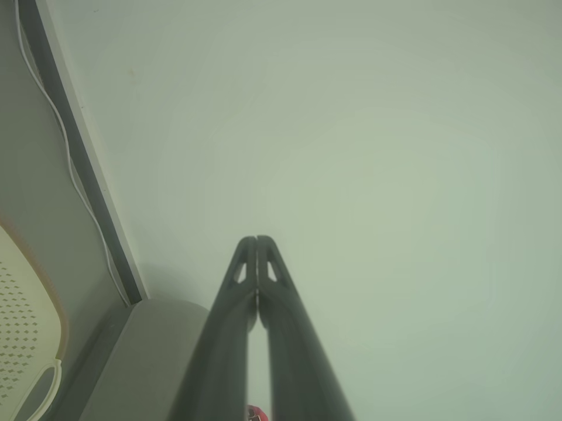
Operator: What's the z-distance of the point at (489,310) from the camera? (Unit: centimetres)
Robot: Approximately 96.0cm.
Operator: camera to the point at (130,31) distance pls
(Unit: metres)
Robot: Roughly 0.598m.
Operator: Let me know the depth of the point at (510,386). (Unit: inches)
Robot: Somewhere near 45.1in.
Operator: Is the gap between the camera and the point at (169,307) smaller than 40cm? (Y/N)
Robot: N
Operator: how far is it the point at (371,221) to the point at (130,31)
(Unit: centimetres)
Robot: Best guess: 75.5cm.
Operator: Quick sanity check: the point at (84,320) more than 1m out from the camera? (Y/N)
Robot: N
